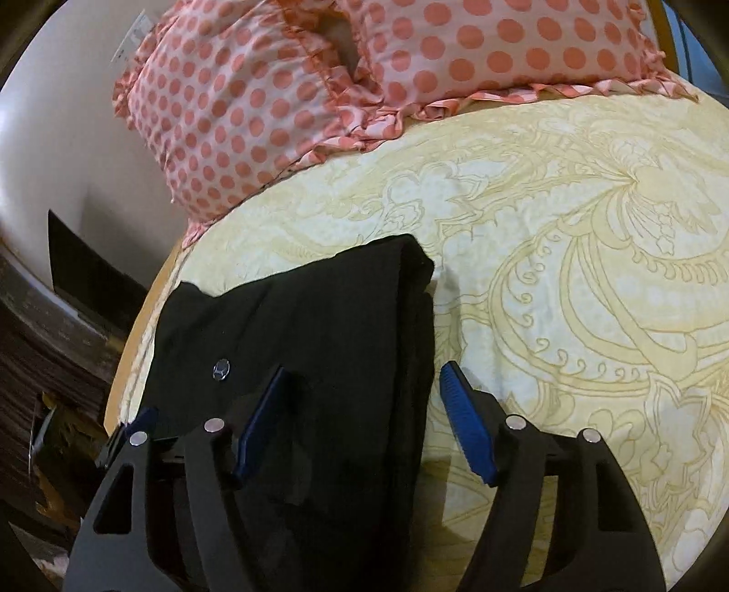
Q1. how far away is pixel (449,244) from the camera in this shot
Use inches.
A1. The estimated depth of pixel (449,244) from the camera is 6.2 inches.

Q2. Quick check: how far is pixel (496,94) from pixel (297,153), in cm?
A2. The distance separating pixel (496,94) and pixel (297,153) is roughly 26.6 centimetres.

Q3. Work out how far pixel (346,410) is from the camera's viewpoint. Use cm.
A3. Pixel (346,410) appears at a camera distance of 10.1 centimetres.

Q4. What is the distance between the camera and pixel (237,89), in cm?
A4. The distance from the camera to pixel (237,89) is 29.0 centimetres.

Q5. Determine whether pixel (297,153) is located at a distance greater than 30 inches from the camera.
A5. no

